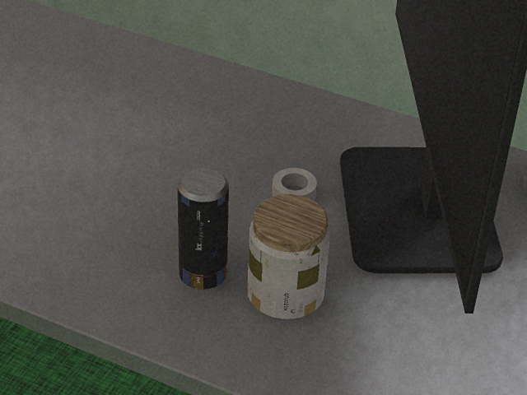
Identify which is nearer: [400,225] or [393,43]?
[400,225]

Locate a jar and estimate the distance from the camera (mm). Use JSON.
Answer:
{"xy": [287, 256], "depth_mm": 1166}

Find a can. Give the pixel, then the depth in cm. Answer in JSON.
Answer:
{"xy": [202, 228], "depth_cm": 119.5}

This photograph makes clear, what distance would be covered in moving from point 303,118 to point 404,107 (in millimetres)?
433

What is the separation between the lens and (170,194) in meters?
1.378

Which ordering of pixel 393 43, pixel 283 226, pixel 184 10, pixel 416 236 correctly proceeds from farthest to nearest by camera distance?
1. pixel 184 10
2. pixel 393 43
3. pixel 416 236
4. pixel 283 226

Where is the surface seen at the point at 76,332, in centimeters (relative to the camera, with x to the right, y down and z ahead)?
(-19.5, 14.1, 120.8)

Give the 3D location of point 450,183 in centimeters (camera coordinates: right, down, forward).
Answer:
(18.8, -1.4, 116.7)

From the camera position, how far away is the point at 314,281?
1.199m

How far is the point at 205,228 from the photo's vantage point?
119.5cm

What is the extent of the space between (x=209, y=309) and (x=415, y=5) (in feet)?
1.437

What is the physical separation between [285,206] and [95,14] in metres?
0.998

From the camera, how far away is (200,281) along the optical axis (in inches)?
49.03

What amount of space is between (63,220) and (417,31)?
466 millimetres

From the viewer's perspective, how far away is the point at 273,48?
1.944m

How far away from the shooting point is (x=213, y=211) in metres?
1.183

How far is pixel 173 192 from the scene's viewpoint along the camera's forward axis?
138.1cm

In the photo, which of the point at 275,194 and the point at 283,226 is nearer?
the point at 283,226

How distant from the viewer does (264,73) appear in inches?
62.14
